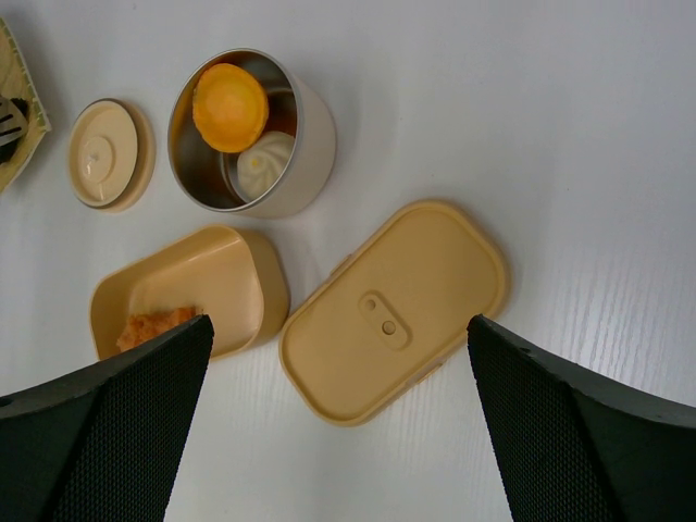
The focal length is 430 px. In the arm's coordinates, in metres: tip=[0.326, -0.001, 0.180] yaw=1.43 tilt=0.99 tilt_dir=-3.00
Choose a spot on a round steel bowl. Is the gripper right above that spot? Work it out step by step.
Round steel bowl: pixel (310, 135)
Where the gripper would land: (429, 306)
Error right in the picture ≈ -0.070 m
Error up in the picture ≈ 0.115 m
Picture right, in the arm's axes = (cos(yaw), sin(yaw)) = (cos(1.43), sin(1.43)) = (0.140, 0.990)
Picture up, in the arm's axes = (-sin(yaw), cos(yaw)) = (-0.990, 0.140)
Move = error right · picture right + error up · picture up = -0.070 · (0.140, 0.990) + 0.115 · (-0.990, 0.140) = (-0.124, -0.053) m
Target = tip + move = (0.326, -0.001) + (-0.124, -0.053) = (0.202, -0.054) m
Length of the move = √((-0.124)² + (-0.053)²) = 0.135 m
Lined up (within 0.02 m)? 0.135 ≥ 0.02, so no
